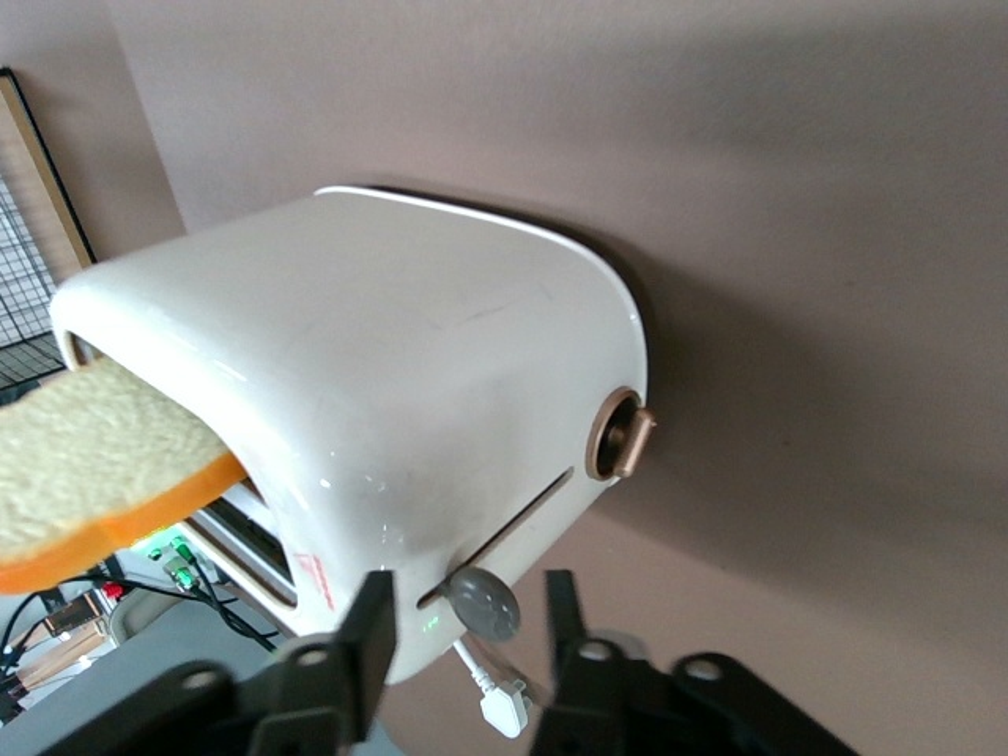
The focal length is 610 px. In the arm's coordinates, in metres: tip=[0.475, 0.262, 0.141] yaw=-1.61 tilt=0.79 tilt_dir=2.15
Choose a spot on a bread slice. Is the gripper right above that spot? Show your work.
Bread slice: pixel (106, 463)
Where the gripper would land: (710, 361)
Error right in the picture ≈ -0.145 m
Error up in the picture ≈ -0.009 m
Picture right, in the arm's axes = (cos(yaw), sin(yaw)) = (cos(-1.61), sin(-1.61)) = (-0.039, -0.999)
Picture up, in the arm's axes = (-sin(yaw), cos(yaw)) = (0.999, -0.039)
Move = error right × picture right + error up × picture up = -0.145 × (-0.039, -0.999) + (-0.009) × (0.999, -0.039) = (-0.003, 0.145) m
Goal = tip + move = (0.475, 0.262) + (-0.003, 0.145) = (0.472, 0.407) m
Distance to move = √((-0.003)² + 0.145²) = 0.145 m
Lined up (within 0.02 m)? 0.145 ≥ 0.02, so no
